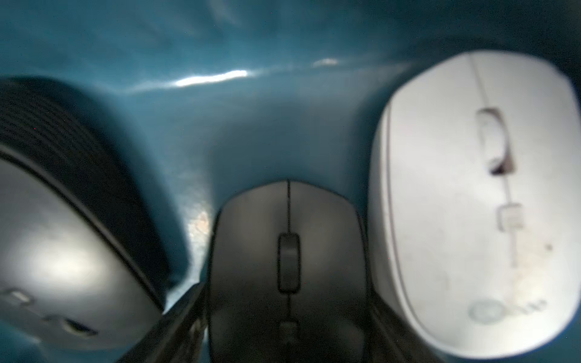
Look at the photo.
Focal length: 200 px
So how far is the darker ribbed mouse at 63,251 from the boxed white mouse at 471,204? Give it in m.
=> 0.117 m
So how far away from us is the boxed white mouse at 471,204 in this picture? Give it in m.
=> 0.054 m
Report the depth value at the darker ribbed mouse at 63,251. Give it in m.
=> 0.061 m
